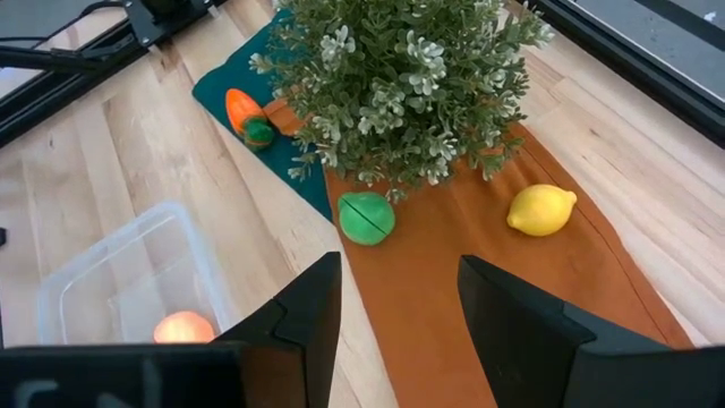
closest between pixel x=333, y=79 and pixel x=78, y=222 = pixel x=333, y=79
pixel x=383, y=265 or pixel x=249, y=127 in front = pixel x=383, y=265
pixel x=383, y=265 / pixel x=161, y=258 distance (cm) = 25.5
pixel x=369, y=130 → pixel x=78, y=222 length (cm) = 43.3
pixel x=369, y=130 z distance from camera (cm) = 23.9
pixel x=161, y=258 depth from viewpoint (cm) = 41.3
